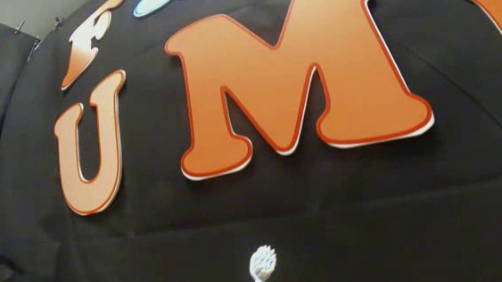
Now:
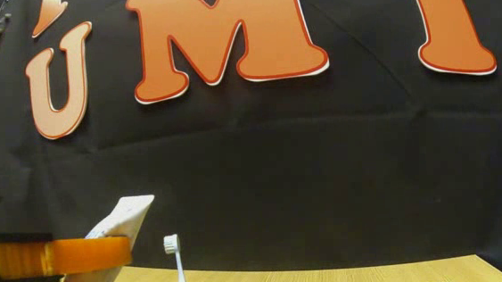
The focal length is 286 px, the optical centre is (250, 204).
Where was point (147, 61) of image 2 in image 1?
[195, 121]
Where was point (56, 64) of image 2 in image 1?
[86, 123]
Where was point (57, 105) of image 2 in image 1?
[88, 174]
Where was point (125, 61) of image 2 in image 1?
[166, 121]
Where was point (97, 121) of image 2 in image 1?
[134, 198]
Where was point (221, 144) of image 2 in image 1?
[301, 233]
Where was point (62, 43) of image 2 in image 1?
[93, 97]
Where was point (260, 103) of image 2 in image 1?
[349, 178]
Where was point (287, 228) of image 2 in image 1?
out of view
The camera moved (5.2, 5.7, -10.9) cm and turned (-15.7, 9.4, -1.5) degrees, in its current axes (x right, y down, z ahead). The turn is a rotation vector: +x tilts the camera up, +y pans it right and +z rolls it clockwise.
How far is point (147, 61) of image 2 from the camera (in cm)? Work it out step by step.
Match in image 1: (195, 121)
Lens distortion: too large to triangulate
Depth ~ 42.0 cm
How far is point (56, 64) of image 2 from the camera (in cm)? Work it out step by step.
Match in image 1: (86, 123)
Lens distortion: too large to triangulate
Depth ~ 47.0 cm
